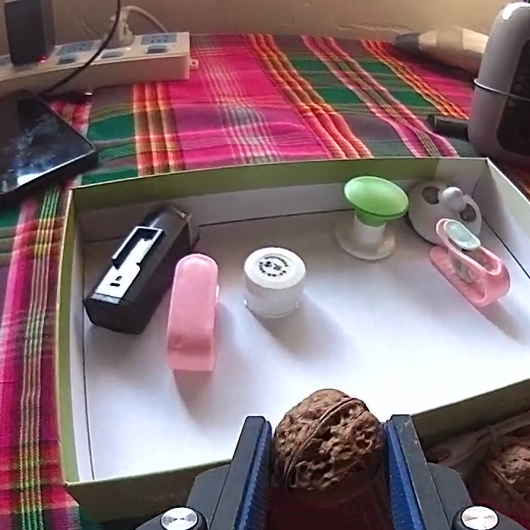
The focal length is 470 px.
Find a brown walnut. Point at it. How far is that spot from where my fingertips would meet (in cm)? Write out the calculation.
Where the fingertips would meet: at (325, 432), depth: about 13.1 cm
Brown walnut: at (325, 445), depth: about 10.8 cm
Forward = object depth - fingertip depth = 10.8 - 13.1 = -2.3 cm
Right of the fingertips: about 0.0 cm
Down from the fingertips: about -0.2 cm
Total distance = sqrt(forward^2 + right^2 + down^2) = sqrt((-2.3)^2 + 0.0^2 + (-0.2)^2) = 2.3 cm
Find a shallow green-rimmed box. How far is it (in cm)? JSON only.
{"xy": [525, 242], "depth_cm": 25.4}
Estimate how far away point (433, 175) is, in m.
0.267
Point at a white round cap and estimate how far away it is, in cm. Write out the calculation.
Pixel: (274, 280)
Edge pixels: (274, 247), (274, 318)
Size in the image = 318 - 247 = 71 px
Physical size: about 3.2 cm
Distance = focal length * physical size / size in the image = 470 * 3.2 / 71 = 21.2 cm
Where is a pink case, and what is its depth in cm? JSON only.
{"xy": [192, 322], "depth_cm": 17.1}
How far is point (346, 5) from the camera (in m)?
0.507
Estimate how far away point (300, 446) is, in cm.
11.0
